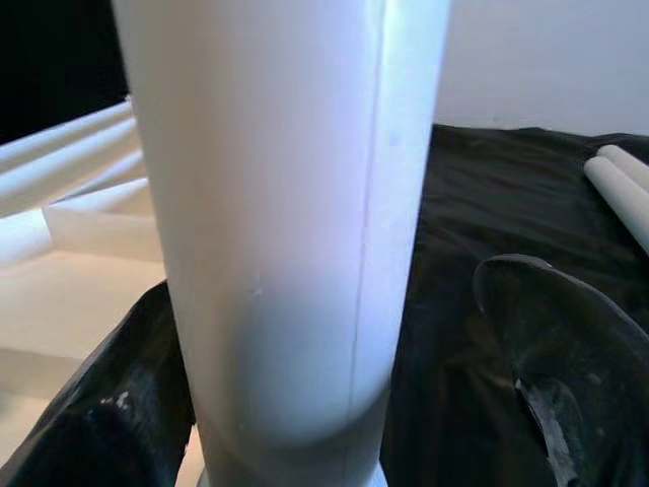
If you stretched a string from the point at 318,413 straight to the white tube at 279,234, how long would it be?
About 2.9 centimetres.
What distance is the point at 212,263 from the camera at?
About 5.3 centimetres.
how far is the point at 165,318 from the point at 96,362 in real life
About 1.2 centimetres.
